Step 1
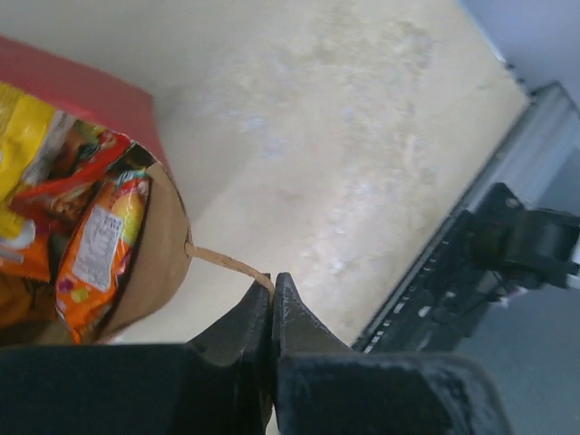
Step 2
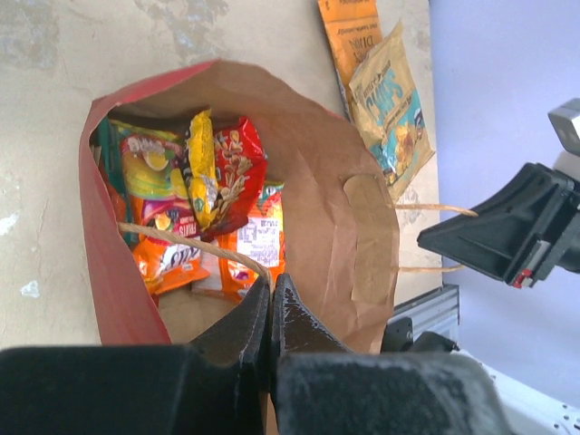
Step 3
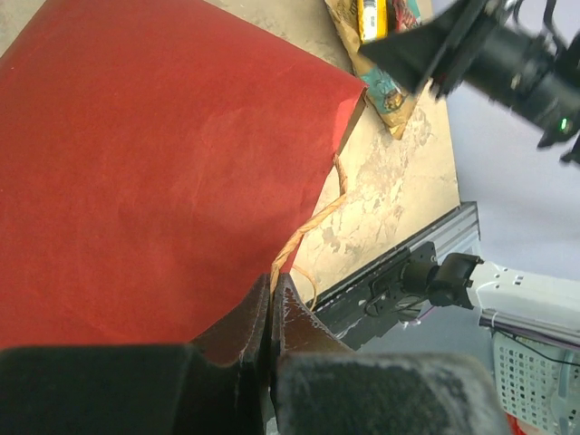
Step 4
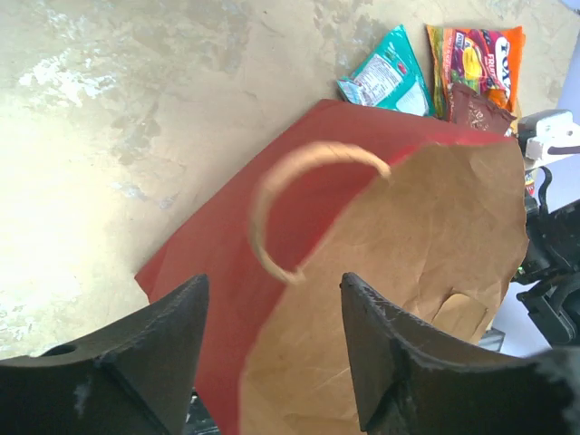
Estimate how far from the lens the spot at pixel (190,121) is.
Around 39.7 cm.
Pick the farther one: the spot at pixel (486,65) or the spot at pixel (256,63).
The spot at pixel (486,65).
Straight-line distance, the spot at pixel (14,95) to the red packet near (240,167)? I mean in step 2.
Around 23.4 cm.
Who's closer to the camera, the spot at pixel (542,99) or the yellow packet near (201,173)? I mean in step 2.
The yellow packet near (201,173).
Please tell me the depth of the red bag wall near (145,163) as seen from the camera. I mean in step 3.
Around 16.6 cm.
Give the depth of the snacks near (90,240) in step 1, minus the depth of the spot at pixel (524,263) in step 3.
-54.3 cm.
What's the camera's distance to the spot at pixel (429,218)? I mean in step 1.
Around 49.2 cm.
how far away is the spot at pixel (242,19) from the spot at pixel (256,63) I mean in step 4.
Around 4.8 cm.
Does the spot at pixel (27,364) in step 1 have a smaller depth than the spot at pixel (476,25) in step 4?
Yes.
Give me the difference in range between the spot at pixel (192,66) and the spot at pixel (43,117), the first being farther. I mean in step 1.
Around 13.9 cm.
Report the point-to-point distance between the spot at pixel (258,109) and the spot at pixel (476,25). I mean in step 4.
Around 41.6 cm.
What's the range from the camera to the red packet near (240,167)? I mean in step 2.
Around 37.8 cm.
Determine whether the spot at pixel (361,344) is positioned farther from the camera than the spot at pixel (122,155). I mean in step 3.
Yes.
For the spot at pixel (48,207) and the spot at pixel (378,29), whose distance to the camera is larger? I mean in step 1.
The spot at pixel (378,29).
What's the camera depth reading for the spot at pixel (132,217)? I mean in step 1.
Around 25.2 cm.
